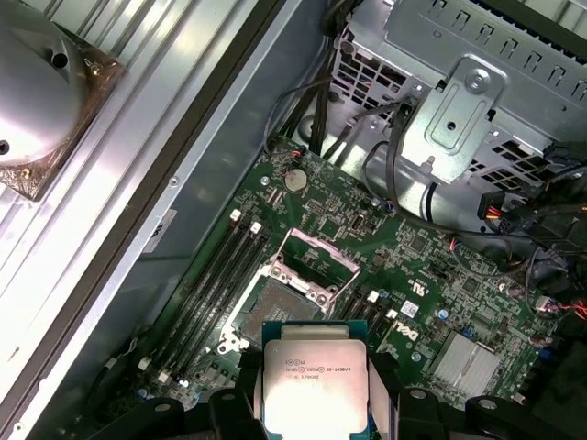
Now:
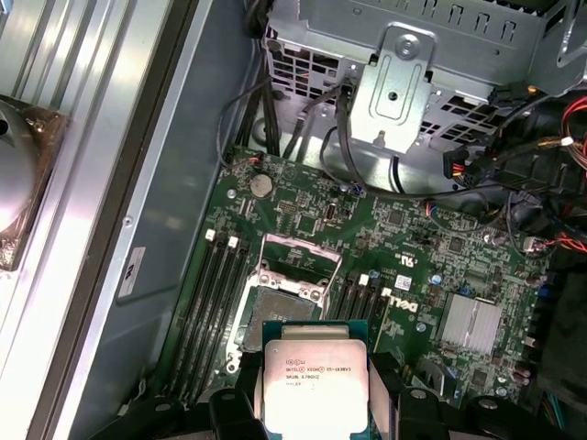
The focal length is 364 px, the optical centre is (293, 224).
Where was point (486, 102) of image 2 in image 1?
[541, 154]
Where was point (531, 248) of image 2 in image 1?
[543, 308]
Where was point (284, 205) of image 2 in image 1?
[313, 205]
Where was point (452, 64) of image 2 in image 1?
[517, 109]
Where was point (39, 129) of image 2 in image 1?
[95, 72]
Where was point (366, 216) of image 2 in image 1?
[389, 235]
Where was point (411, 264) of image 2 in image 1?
[422, 293]
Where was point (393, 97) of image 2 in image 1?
[451, 127]
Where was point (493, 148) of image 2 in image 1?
[536, 200]
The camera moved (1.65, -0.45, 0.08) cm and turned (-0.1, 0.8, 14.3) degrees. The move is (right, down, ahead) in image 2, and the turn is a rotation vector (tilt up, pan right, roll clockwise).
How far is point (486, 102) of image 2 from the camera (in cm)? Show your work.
In image 1: (541, 154)
Lens distortion: small
Without the rotation = (541, 154) rotated by (0.1, -0.8, -14.3) degrees = (509, 96)
Shift in x = 509 - 486 = 23 px
Pixels from centre = 509 - 293 = 216 px
Depth = (focal length * move right - pixels from centre * move ahead) / shift = (364 * 1.65 - 216 * 0.08) / 23 = (600.6 - 17.28) / 23 = 583.32 / 23 = 25.4 cm
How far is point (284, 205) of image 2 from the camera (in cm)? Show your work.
In image 1: (313, 205)
Lens distortion: small
Without the rotation = (313, 205) rotated by (0.1, -0.8, -14.3) degrees = (303, 201)
Shift in x = 303 - 284 = 19 px
Pixels from centre = 303 - 293 = 10 px
Depth = (focal length * move right - pixels from centre * move ahead) / shift = (364 * 1.65 - 10 * 0.08) / 19 = (600.6 - 0.8) / 19 = 599.8 / 19 = 31.6 cm
